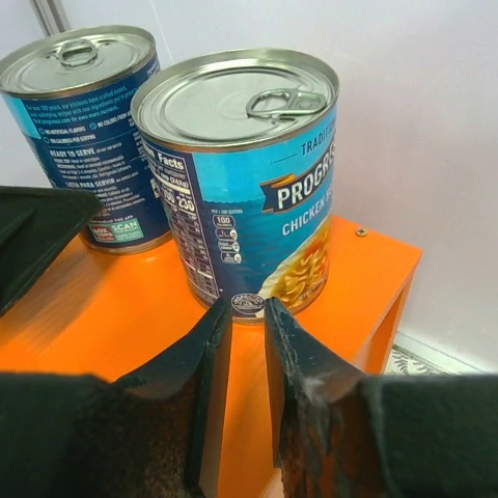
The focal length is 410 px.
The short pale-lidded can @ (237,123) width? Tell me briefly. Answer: Probably around 7.7 centimeters.
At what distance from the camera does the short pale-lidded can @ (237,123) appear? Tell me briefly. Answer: Somewhere near 15.3 centimeters.
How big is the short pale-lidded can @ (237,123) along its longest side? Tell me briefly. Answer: Roughly 13.2 centimeters.
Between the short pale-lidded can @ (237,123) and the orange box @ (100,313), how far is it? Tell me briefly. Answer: Just about 14.3 centimeters.
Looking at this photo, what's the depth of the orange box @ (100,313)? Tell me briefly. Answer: Estimated at 23.4 centimeters.
